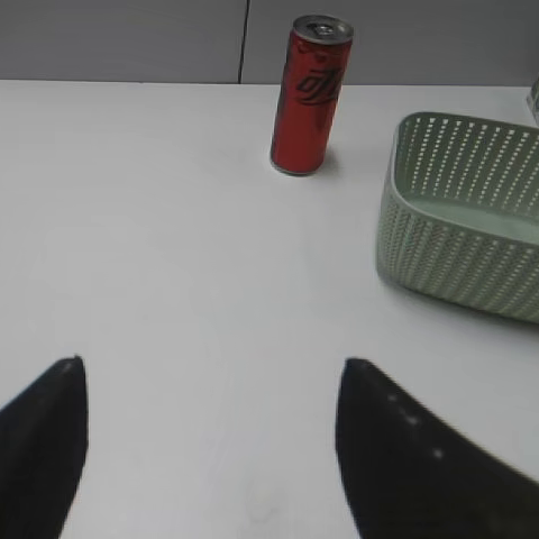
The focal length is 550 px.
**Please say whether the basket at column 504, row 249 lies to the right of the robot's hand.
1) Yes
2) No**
1

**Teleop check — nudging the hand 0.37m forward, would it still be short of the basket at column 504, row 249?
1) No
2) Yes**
1

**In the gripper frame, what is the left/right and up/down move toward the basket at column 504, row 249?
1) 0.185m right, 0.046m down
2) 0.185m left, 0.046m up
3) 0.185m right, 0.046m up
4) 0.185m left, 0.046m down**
1

